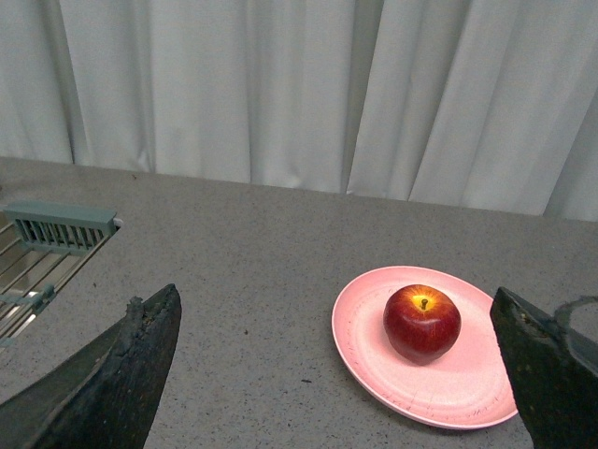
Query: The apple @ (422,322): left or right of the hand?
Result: right
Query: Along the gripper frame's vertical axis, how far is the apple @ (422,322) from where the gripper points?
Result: down by 0.208m
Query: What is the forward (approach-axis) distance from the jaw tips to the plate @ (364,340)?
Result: 0.238m
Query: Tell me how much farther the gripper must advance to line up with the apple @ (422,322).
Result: 0.206m
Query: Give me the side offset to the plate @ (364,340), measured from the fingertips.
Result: right by 0.069m
